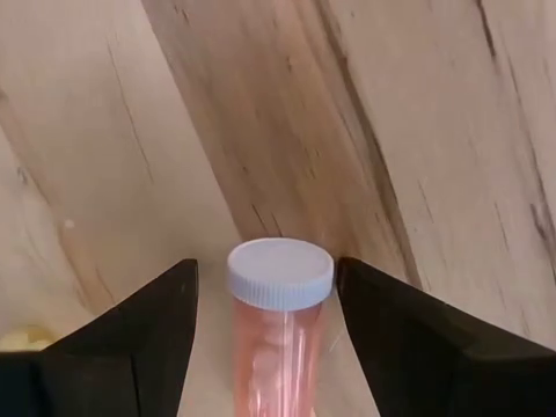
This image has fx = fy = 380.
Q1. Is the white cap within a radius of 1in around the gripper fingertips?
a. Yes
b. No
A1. a. Yes

